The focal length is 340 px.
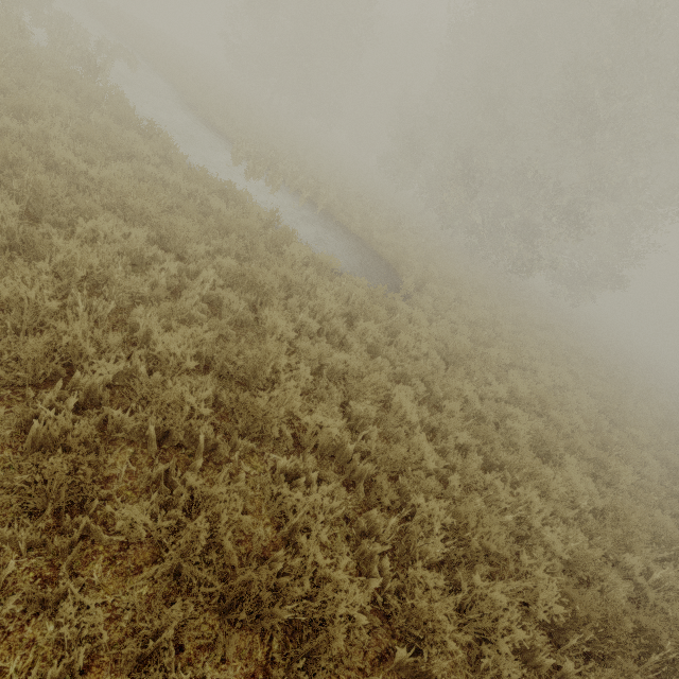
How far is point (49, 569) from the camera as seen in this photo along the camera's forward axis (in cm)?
238

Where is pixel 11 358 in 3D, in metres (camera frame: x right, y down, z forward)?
(-3.00, 0.17, 3.10)

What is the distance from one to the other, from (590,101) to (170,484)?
20977 mm

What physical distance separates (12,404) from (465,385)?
6.61 m

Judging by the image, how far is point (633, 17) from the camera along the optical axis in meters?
14.3

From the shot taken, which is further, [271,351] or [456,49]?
[456,49]

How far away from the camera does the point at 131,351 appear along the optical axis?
3979 millimetres

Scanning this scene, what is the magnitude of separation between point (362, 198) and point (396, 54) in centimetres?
2855

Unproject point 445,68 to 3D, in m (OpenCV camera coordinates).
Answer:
(7.85, -20.16, 25.25)

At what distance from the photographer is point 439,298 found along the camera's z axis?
39.3 feet

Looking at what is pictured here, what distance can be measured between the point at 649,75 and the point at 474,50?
12.0 metres

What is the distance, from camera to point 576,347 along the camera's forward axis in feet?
55.7

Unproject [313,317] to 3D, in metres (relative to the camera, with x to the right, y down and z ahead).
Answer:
(-0.52, -0.43, 6.78)

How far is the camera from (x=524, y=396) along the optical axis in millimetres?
8297

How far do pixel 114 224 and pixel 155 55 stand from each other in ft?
77.0

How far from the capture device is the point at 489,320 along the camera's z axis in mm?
13156

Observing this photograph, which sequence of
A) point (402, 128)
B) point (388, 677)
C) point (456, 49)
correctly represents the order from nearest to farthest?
point (388, 677) < point (456, 49) < point (402, 128)

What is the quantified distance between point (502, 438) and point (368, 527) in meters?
4.31

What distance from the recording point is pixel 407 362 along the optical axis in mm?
7008

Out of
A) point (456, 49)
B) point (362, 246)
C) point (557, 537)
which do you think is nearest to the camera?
point (557, 537)

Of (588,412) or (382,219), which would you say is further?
(382,219)

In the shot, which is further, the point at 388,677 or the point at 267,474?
the point at 267,474

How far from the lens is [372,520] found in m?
3.80
